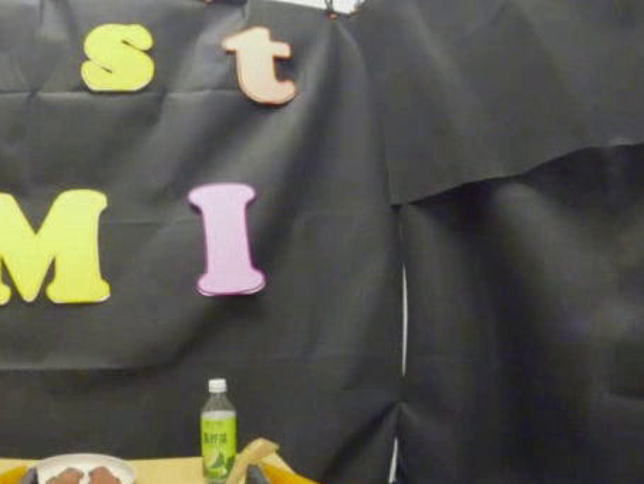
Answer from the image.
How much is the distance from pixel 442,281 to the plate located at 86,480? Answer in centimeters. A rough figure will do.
The distance is about 92 cm.
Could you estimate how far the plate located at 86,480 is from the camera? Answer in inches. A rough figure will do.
Approximately 24 in.
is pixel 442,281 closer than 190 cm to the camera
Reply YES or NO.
YES.
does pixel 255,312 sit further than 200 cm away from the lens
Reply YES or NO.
NO.
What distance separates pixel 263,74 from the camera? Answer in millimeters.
The depth is 1212 mm.
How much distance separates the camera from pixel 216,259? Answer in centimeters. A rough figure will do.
107 cm from the camera.
